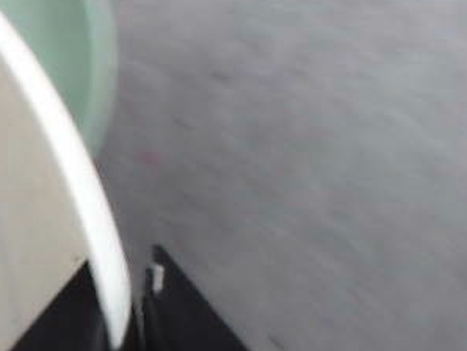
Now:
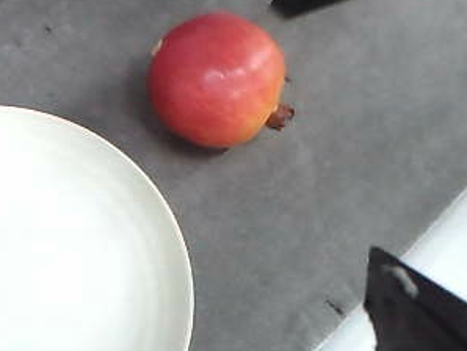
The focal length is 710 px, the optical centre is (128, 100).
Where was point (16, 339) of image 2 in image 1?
out of view
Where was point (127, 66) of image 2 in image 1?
out of view
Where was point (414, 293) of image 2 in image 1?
on the gripper
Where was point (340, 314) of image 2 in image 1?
out of view
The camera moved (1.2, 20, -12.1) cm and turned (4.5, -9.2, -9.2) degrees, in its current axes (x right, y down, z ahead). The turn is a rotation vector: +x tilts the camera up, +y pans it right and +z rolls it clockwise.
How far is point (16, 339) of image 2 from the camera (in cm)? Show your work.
Match in image 1: out of view, so can't triangulate
Depth by eye ≈ 35.3 cm
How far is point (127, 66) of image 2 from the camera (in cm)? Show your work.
Match in image 1: out of view, so can't triangulate
Depth by eye ≈ 47.8 cm
